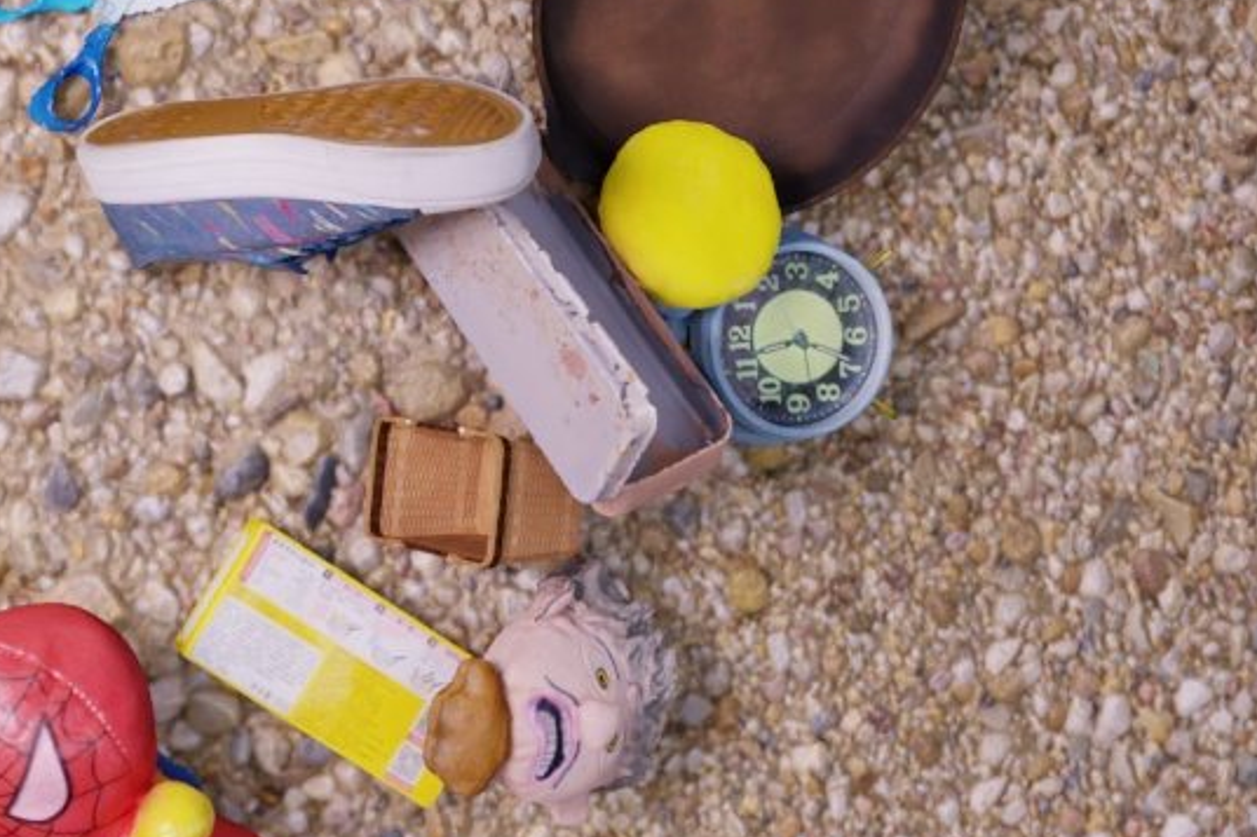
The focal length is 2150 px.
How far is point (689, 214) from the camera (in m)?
1.04
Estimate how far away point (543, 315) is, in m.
0.97
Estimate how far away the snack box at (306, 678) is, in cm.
105.9
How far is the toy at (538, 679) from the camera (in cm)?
104.1
